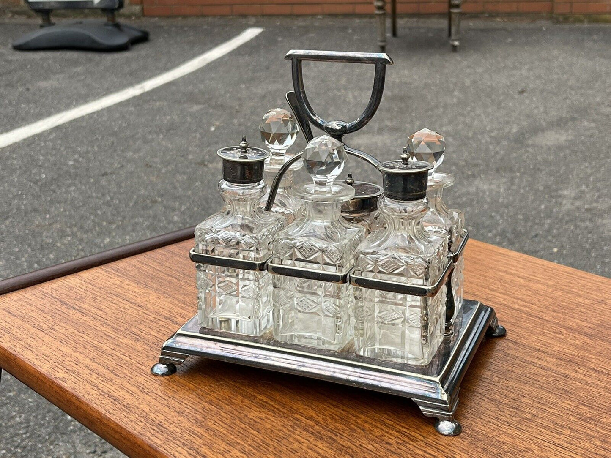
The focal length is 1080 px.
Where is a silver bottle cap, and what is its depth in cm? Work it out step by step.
Pixel: (242, 163)
Edges: (216, 153), (263, 165)
Size in pixels = √((263 − 216)² + (165 − 153)²) = 49 px
Actual size ≈ 3.0 cm
Depth = focal length × actual size / size in pixels = 1080 × 3.0 / 49 = 66.1 cm
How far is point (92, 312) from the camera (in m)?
0.793
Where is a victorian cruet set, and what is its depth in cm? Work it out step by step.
Pixel: (335, 261)
Edges: (243, 139), (460, 429)
Size in pixels = √((460 − 243)² + (429 − 139)²) = 362 px
Actual size ≈ 22.3 cm
Depth = focal length × actual size / size in pixels = 1080 × 22.3 / 362 = 66.5 cm
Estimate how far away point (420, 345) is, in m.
0.650
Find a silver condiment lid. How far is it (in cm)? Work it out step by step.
Pixel: (405, 178)
Edges: (377, 169), (428, 181)
Size in pixels = √((428 − 377)² + (181 − 169)²) = 52 px
Actual size ≈ 3.0 cm
Depth = focal length × actual size / size in pixels = 1080 × 3.0 / 52 = 62.3 cm
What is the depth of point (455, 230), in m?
0.701
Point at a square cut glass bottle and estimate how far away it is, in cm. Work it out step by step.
Pixel: (318, 253)
Edges: (310, 346), (327, 137)
Size in pixels = √((327 − 310)² + (346 − 137)²) = 210 px
Actual size ≈ 12.8 cm
Depth = focal length × actual size / size in pixels = 1080 × 12.8 / 210 = 65.8 cm
